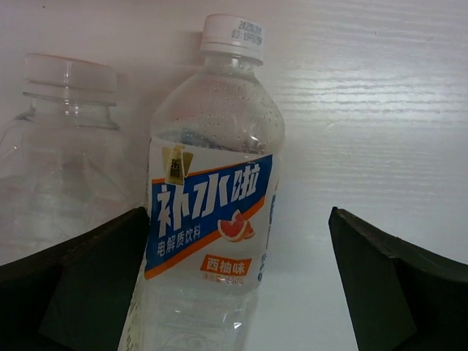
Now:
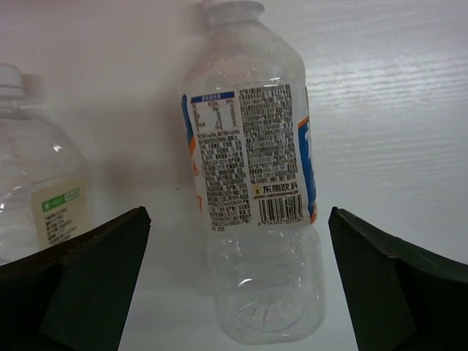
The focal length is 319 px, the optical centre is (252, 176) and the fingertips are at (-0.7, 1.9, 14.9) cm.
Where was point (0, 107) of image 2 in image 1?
[86, 112]
